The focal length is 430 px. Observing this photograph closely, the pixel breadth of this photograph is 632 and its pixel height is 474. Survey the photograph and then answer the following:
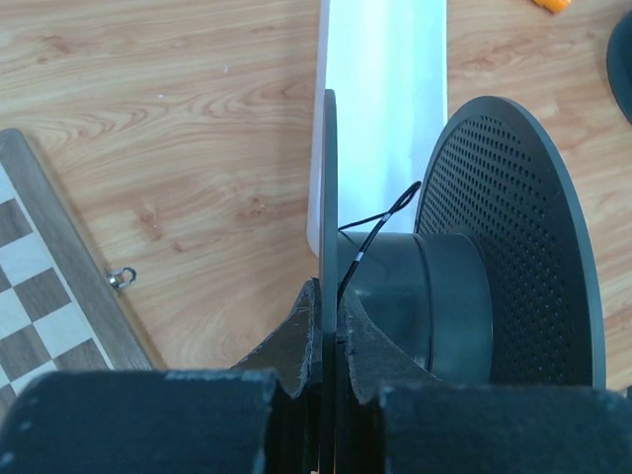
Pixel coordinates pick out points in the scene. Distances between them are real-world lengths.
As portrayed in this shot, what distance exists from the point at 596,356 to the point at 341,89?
363 millimetres

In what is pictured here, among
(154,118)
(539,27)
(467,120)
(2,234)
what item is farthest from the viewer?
(539,27)

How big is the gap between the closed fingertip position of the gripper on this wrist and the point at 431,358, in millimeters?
46

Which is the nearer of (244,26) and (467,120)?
(467,120)

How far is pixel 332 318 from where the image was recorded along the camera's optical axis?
10.4 cm

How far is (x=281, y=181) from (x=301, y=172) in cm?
2.0

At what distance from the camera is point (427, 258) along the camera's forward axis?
0.552ft

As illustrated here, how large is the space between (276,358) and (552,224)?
84 millimetres

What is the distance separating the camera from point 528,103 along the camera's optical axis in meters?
0.448

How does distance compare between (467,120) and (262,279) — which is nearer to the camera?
(467,120)

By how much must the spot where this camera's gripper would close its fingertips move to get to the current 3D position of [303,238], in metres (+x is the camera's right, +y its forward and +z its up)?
(-0.016, 0.235, 0.017)

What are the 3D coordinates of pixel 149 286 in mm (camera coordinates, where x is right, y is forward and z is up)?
(-137, 358, -41)

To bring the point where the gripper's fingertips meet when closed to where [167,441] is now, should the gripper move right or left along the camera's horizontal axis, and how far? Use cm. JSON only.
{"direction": "left", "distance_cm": 1.6}

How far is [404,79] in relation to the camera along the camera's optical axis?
42.5 cm

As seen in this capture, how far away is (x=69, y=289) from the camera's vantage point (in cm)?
32.6

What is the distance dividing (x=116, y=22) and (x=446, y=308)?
400 mm

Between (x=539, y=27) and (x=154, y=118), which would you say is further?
(x=539, y=27)

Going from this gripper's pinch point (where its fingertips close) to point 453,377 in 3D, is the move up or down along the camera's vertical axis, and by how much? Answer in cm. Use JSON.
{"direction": "down", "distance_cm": 3.3}

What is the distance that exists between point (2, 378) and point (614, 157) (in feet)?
1.964

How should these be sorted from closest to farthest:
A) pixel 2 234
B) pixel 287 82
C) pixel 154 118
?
pixel 2 234
pixel 154 118
pixel 287 82

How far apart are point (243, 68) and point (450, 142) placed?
0.273m

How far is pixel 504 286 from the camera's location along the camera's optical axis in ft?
0.469

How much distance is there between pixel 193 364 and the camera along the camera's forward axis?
1.153 feet

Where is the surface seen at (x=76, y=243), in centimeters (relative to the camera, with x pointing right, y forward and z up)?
(-18.3, 33.3, -0.5)

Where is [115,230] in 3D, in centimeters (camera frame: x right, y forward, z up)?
(-16.7, 36.2, 0.5)

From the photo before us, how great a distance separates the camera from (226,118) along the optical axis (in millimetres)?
394

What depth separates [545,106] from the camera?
0.450 metres
